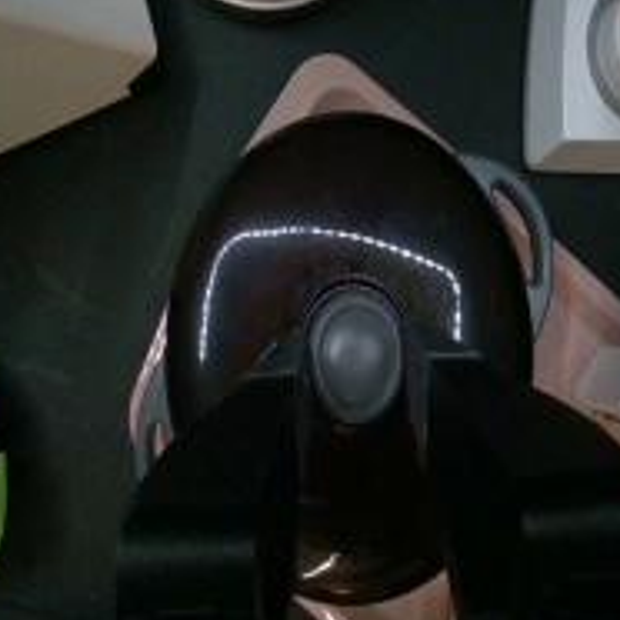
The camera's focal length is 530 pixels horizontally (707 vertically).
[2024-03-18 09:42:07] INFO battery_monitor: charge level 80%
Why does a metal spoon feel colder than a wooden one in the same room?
Metal conducts heat away from your hand faster than wood does.
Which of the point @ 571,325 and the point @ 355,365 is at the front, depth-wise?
The point @ 355,365.
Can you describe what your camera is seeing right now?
My black gripper fingers are positioned around the grey knob of a dark, glossy lid on a pot with grey handles, with something pink beneath it on a dark surface.
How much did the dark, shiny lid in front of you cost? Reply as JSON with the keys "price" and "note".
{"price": null, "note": "The photo doesn't show what the lid cost, so I can't tell."}
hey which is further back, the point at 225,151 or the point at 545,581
The point at 225,151.
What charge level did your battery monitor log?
The battery monitor logged a charge level of 80%.
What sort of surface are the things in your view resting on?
A dark, flat surface
